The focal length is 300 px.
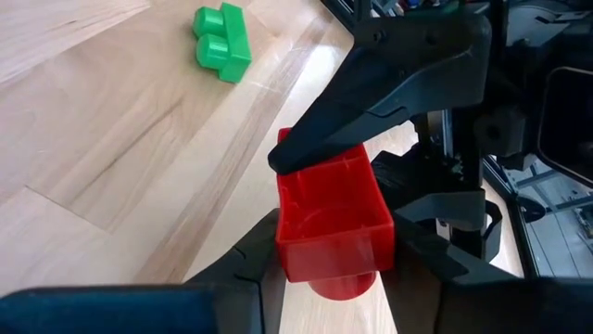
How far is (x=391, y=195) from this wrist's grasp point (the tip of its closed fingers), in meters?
0.051

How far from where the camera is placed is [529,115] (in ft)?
0.419

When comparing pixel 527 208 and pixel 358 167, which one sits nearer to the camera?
pixel 358 167

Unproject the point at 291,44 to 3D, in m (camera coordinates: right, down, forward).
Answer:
(-0.010, -0.153, 0.372)

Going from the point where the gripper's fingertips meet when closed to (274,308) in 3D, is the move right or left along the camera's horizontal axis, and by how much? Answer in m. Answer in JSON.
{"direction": "left", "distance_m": 0.017}

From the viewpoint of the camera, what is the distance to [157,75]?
0.230 m

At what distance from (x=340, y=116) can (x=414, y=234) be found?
4.8cm

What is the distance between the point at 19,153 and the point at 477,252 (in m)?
0.252

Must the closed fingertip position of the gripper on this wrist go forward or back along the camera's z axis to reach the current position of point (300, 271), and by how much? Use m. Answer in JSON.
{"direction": "back", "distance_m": 0.023}

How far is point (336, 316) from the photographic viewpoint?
0.797 ft

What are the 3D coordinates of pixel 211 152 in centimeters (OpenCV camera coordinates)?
(-6.8, -1.3, 23.3)

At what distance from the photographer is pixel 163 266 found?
179 millimetres

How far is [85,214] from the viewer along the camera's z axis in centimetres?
16.5

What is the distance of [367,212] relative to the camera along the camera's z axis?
0.282 feet

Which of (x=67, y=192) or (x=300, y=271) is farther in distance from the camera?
(x=67, y=192)

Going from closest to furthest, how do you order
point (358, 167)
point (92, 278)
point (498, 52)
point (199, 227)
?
point (358, 167), point (498, 52), point (92, 278), point (199, 227)

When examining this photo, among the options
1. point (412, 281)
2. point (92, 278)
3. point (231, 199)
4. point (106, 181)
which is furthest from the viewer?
point (231, 199)

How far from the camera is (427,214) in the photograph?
0.145m

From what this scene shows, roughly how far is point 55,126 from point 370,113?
0.179 metres

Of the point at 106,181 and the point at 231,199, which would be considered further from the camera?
the point at 231,199

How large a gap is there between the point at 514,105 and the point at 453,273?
102mm

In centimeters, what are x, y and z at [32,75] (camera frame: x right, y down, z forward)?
(-15.7, -5.5, 17.6)

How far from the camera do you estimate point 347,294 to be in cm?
9.9

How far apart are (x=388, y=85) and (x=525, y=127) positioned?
0.070 metres

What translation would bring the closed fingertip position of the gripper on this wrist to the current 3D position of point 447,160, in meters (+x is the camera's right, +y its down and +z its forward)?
(0.065, -0.023, 0.044)

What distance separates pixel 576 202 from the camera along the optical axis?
347.7 cm

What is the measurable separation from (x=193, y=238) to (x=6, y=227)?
90mm
